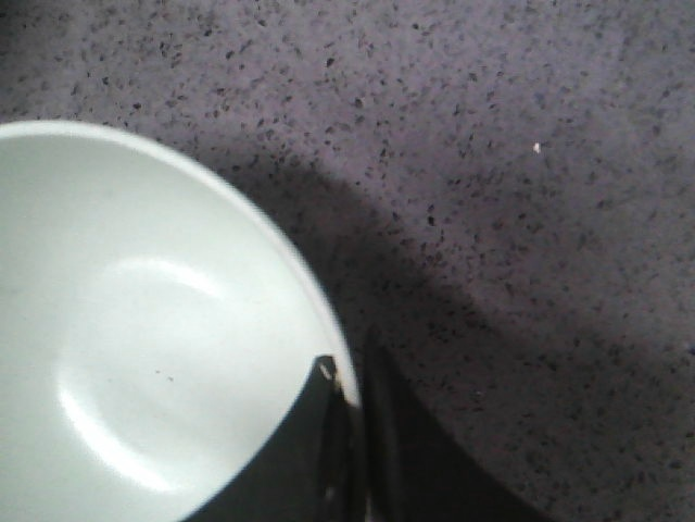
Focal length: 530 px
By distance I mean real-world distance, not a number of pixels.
Straight-line distance, the spot at pixel (x=655, y=266) to the spot at pixel (x=283, y=216): 0.12 m.
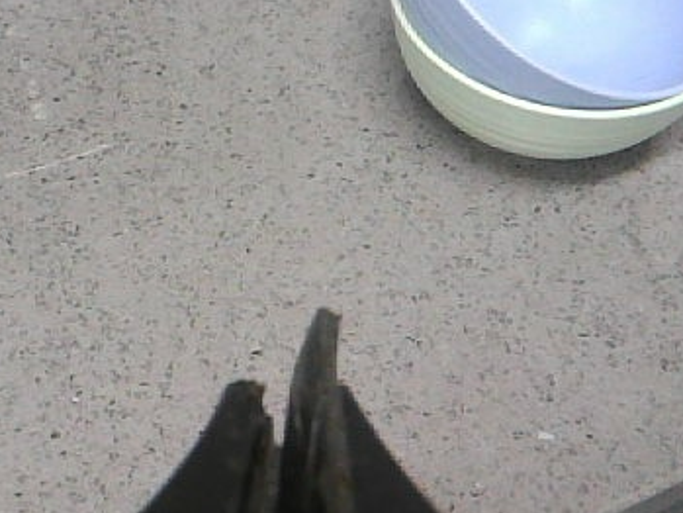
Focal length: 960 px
Straight-line distance, the spot at pixel (x=409, y=202) to the spot at pixel (x=621, y=476): 0.13 m.
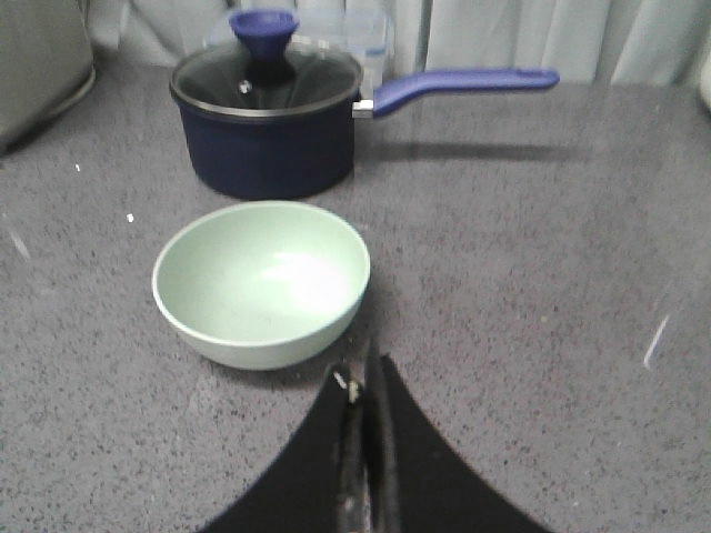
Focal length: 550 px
Straight-line distance, the spot at pixel (x=386, y=262) to the spot at pixel (x=412, y=414): 0.34 m.
